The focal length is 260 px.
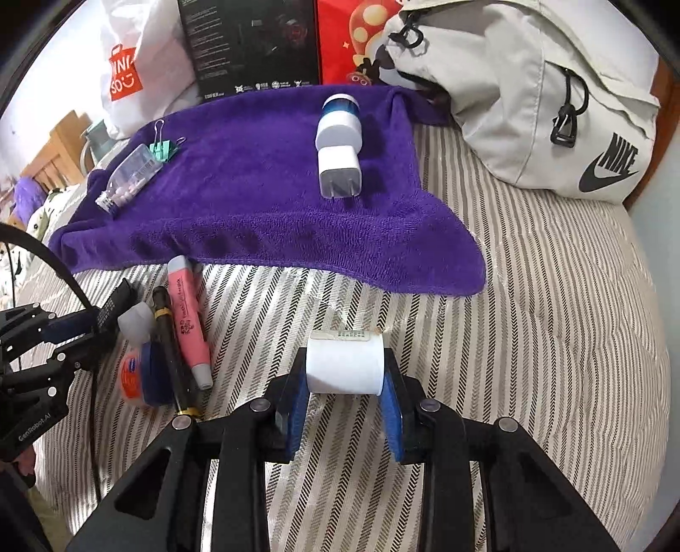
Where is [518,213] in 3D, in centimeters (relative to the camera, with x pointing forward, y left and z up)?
(17.4, -14.2, 6.2)

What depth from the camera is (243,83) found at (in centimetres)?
27.4

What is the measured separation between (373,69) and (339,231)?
25.2 cm

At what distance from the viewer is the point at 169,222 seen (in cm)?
12.5

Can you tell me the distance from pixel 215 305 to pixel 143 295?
0.068 m

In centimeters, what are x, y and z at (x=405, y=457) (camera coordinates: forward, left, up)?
(6.0, -1.7, -4.7)

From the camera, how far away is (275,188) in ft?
0.587

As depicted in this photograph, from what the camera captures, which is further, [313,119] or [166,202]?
[313,119]

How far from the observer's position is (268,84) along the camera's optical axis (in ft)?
0.907

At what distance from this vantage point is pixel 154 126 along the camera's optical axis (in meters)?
0.227

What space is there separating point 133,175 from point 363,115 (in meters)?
0.244

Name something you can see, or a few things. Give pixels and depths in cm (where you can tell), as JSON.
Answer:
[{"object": "white roll", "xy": [343, 367], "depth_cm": 9.7}, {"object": "blue-and-white bottle", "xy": [339, 123], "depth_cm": 16.3}, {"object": "pink tube", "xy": [187, 323], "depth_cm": 12.4}, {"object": "white charger", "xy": [339, 172], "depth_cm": 15.2}, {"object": "purple towel", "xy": [255, 212]}]

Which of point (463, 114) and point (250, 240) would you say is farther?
point (463, 114)

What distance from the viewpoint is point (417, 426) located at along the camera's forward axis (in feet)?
0.224

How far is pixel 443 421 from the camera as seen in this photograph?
0.215 feet

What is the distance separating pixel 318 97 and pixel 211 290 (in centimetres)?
22.2

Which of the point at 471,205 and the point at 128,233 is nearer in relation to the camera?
the point at 128,233

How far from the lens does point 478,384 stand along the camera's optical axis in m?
0.117
